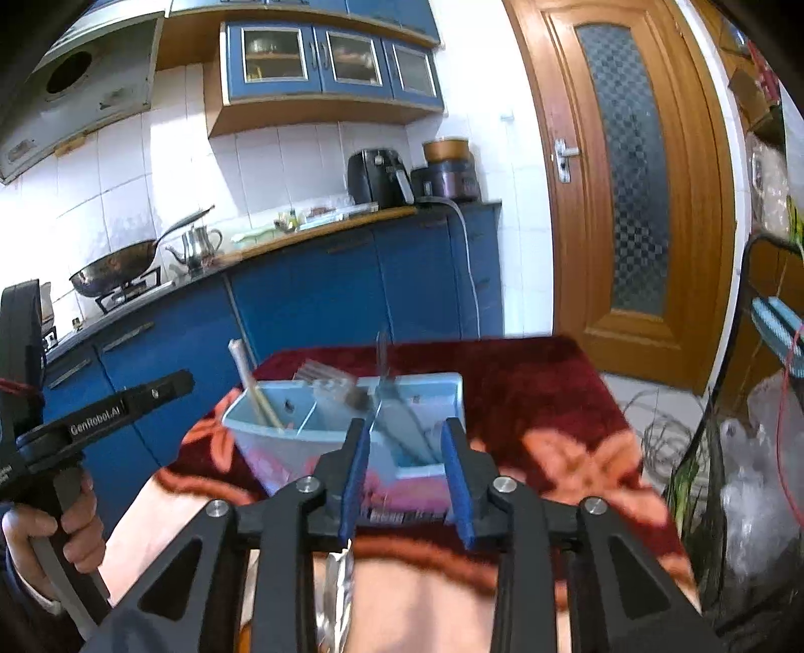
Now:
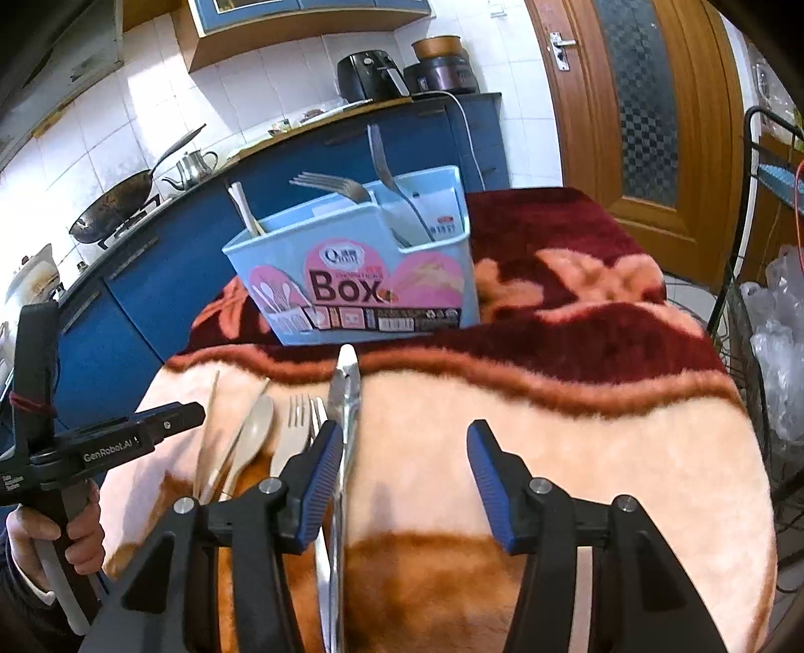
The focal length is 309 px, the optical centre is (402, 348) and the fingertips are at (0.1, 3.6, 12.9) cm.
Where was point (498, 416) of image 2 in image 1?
[470, 609]
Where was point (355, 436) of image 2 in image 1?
[350, 617]
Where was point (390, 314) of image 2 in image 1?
[382, 511]
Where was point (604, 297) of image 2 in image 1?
[581, 483]
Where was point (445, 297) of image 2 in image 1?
[434, 505]
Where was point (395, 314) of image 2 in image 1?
[387, 511]
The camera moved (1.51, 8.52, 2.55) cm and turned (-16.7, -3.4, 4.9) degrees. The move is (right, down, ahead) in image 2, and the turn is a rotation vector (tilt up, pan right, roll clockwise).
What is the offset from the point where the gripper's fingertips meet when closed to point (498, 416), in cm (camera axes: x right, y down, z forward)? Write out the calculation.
Match in image 1: (470, 609)
Lens distortion: too large to triangulate
Estimated depth ≈ 16.4 cm
Right of the camera ≈ 5.3 cm
Down from the camera ≈ 3.8 cm
Offset = (right, down, depth) - fingertips = (5.3, 3.8, 16.4) - (0.1, 3.6, 12.9) = (5.2, 0.2, 3.5) cm
If I closed now, would that point be between the fingertips? no
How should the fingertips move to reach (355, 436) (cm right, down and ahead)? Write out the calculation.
Match in image 1: (350, 617)
Lens distortion: too large to triangulate
Estimated depth ≈ 17.8 cm
Right of the camera ≈ -2.8 cm
Down from the camera ≈ 5.2 cm
Offset = (right, down, depth) - fingertips = (-2.8, 5.2, 17.8) - (0.1, 3.6, 12.9) = (-2.9, 1.6, 4.9) cm
If I closed now, would that point be between the fingertips? no
